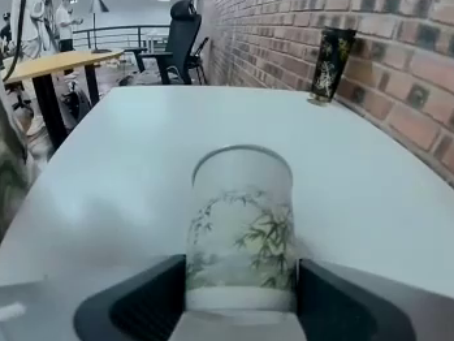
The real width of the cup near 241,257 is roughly 52 millimetres.
